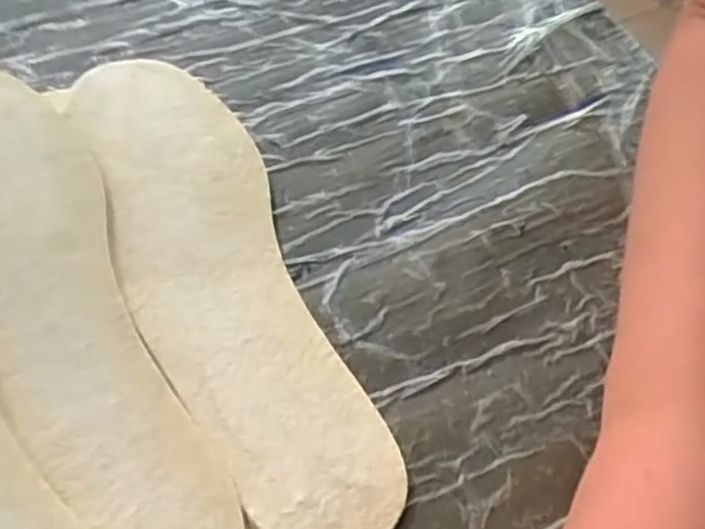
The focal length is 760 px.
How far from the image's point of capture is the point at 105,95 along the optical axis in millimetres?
377

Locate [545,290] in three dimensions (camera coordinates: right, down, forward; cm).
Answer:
(8.7, 1.2, 34.4)

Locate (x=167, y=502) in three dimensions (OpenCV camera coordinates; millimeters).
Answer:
(-65, 83, 261)

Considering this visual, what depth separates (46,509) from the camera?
242 millimetres

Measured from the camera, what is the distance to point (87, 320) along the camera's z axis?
29.5cm

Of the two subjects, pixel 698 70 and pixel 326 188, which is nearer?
pixel 698 70

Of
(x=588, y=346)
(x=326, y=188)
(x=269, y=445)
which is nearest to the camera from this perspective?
(x=269, y=445)

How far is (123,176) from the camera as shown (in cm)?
34.8

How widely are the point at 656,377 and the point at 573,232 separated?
132mm

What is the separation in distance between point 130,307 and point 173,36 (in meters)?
0.184

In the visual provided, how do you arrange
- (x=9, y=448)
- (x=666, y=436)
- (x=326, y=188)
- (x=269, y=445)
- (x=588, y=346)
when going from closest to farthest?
(x=666, y=436)
(x=9, y=448)
(x=269, y=445)
(x=588, y=346)
(x=326, y=188)

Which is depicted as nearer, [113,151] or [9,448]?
[9,448]

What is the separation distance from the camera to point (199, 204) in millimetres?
349

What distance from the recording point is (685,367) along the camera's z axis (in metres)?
0.233

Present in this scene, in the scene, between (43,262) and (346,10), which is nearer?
(43,262)

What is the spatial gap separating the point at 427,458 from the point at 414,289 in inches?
3.04

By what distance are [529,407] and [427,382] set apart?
0.043 metres

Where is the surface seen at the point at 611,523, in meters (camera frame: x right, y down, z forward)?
(0.075, 0.075, 0.219)

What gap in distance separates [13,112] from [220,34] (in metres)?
0.127

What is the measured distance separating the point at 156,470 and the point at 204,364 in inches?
1.93

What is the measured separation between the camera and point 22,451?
25.4 centimetres

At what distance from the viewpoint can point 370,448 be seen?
293mm

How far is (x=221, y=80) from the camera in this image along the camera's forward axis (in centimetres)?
40.9
